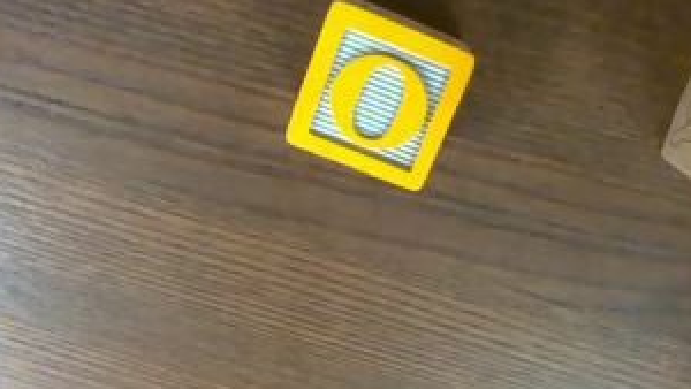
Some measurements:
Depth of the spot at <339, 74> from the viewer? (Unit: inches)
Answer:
5.9 in.
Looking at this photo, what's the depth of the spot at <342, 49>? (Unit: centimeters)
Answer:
14.7 cm.
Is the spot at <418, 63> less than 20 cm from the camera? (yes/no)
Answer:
Yes.
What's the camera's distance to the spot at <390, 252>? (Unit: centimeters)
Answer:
19.1 cm.
